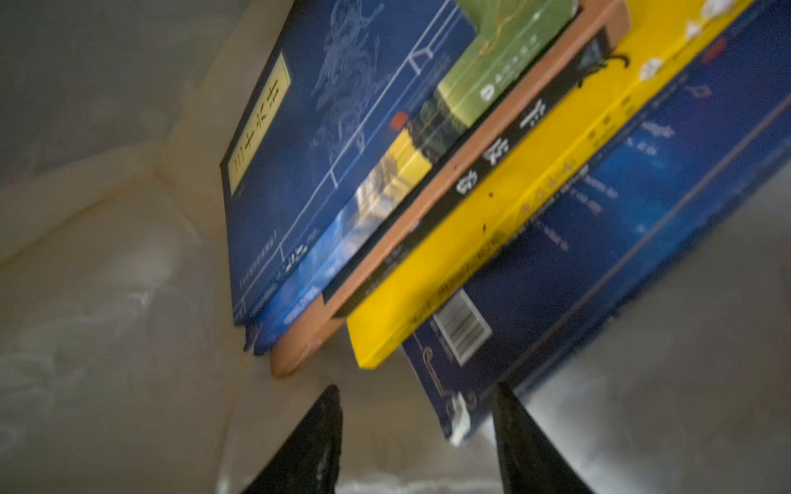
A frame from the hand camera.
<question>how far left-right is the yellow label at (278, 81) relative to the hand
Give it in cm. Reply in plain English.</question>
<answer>The left-right offset of the yellow label at (278, 81) with respect to the end effector is 7.7 centimeters to the left.</answer>
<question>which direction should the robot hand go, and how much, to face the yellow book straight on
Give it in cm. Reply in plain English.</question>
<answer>To point right at the yellow book, I need to shift 7.6 centimeters to the right and 10.4 centimeters up.</answer>
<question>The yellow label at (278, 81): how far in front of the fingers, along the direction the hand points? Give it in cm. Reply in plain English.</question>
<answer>Along the tool axis, the yellow label at (278, 81) sits beyond the tool tip by 12.2 centimeters.</answer>
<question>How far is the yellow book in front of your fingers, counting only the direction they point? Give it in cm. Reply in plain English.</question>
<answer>In the pointing direction, the distance still to close between the jaws and the yellow book is 3.4 centimeters.</answer>
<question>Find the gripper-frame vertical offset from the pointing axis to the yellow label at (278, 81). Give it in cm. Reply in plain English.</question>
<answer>From the hand camera's perspective, the yellow label at (278, 81) is offset from the gripper centerline by 9.4 centimeters up.</answer>
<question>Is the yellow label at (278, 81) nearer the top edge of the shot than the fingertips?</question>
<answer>Yes.</answer>
